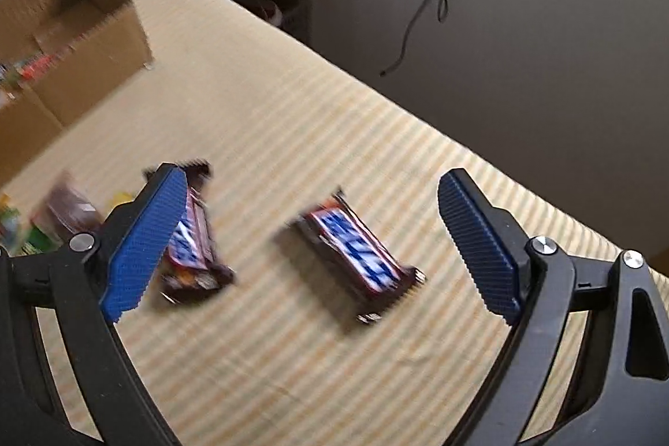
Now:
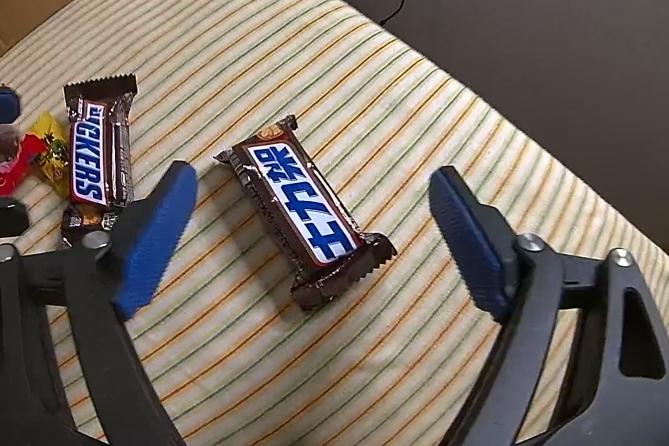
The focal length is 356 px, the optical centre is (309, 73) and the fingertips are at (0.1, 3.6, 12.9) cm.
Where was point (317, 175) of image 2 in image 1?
[365, 229]
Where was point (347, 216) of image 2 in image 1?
[389, 256]
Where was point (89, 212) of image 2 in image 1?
[185, 273]
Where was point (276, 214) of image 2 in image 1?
[340, 261]
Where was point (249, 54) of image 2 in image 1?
[297, 136]
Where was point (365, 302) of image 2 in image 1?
[406, 316]
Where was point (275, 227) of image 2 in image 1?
[340, 270]
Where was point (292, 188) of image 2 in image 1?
[349, 240]
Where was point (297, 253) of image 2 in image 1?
[358, 287]
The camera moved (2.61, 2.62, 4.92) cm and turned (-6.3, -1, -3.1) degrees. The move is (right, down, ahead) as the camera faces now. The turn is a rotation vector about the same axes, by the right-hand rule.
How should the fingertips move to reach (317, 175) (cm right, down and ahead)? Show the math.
Same point in image 1: (365, 229)
Lens distortion: too large to triangulate
Depth by eye ≈ 13.2 cm
Right of the camera = (x − centre x) × depth / focal length = (317 − 309) × 13.2 / 356 = 0.3 cm
Down from the camera = (y − centre y) × depth / focal length = (175 − 73) × 13.2 / 356 = 3.8 cm
From the fingertips = (right, down, depth) − fingertips = (0.3, 3.8, 13.2) − (0.1, 3.6, 12.9) = (0.2, 0.2, 0.3) cm
Would the fingertips close on that exact spot? yes
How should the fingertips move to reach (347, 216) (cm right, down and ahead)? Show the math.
Same point in image 1: (389, 256)
Lens distortion: too large to triangulate
Depth by eye ≈ 12.3 cm
Right of the camera ≈ 1.4 cm
Down from the camera ≈ 5.3 cm
From the fingertips = (right, down, depth) − fingertips = (1.4, 5.3, 12.3) − (0.1, 3.6, 12.9) = (1.3, 1.7, -0.6) cm
Would the fingertips close on that exact spot? maybe
